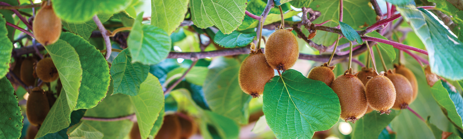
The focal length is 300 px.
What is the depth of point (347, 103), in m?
0.37
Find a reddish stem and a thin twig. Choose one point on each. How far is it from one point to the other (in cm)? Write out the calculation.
Reddish stem: at (394, 44), depth ≈ 37.1 cm
Thin twig: at (104, 35), depth ≈ 38.0 cm
Difference in the image plane ≈ 36.8 cm
Depth difference = 38.0 − 37.1 = 0.9 cm
Distance = √(difference in the image plane² + depth difference²) = √(36.8² + 0.9²) = 36.8 cm
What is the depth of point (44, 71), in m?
0.45
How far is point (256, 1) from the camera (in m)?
0.50
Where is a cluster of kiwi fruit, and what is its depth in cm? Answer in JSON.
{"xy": [268, 61], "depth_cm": 37.4}
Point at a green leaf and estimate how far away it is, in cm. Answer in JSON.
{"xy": [89, 71], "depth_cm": 36.3}
